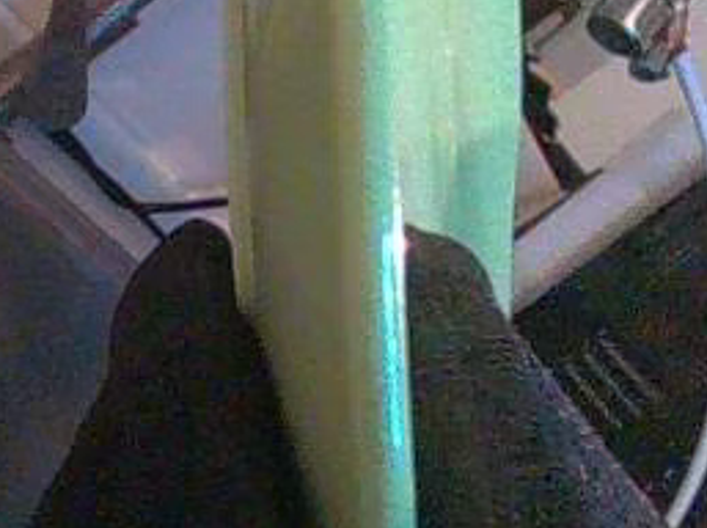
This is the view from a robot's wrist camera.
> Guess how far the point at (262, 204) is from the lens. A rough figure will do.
3 inches
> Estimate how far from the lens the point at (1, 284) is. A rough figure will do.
21 inches
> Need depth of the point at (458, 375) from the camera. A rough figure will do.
3 inches
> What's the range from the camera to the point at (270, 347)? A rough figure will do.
3 inches
